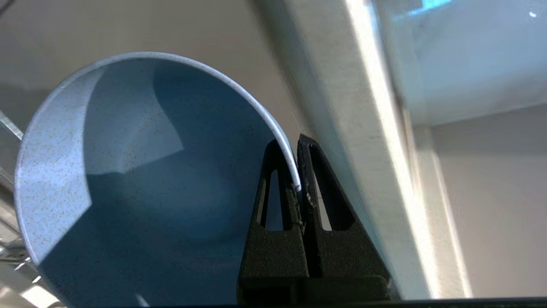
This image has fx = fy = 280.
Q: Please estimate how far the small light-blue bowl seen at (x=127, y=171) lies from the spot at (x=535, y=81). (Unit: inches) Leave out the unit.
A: 36
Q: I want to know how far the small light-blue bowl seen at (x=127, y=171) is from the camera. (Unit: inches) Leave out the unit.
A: 7
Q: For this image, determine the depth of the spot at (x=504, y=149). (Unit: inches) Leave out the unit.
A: 23
